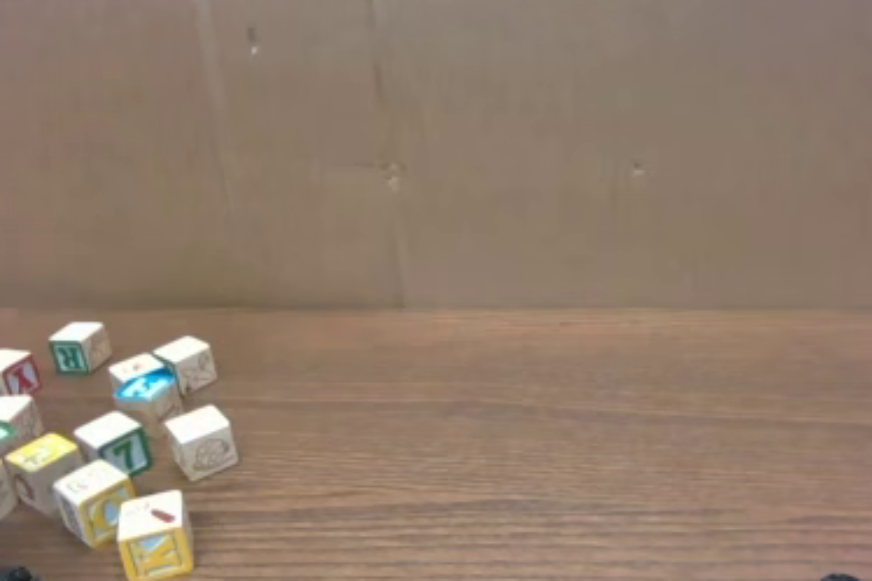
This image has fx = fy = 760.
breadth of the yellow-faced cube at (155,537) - 3.3 centimetres
